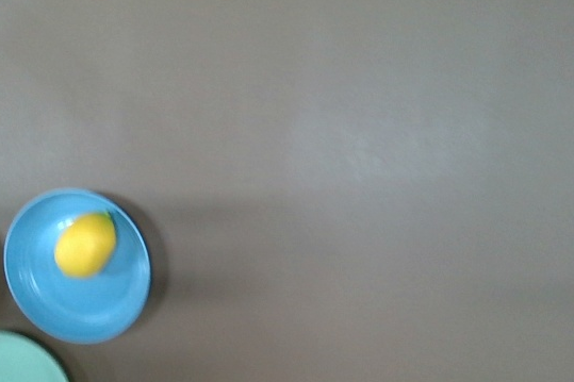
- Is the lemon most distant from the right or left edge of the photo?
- right
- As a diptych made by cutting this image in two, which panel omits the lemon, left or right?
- right
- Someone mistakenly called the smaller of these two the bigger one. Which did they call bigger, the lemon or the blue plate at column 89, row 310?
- the lemon
